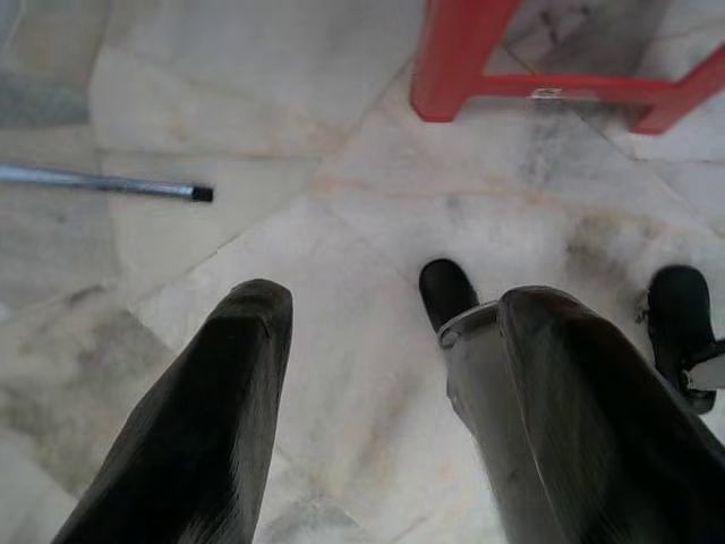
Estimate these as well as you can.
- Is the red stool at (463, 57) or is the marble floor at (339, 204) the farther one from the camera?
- The marble floor
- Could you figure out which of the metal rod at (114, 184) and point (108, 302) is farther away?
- Point (108, 302)
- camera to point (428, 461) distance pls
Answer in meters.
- 0.66 m
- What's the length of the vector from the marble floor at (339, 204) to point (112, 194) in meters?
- 0.34 m
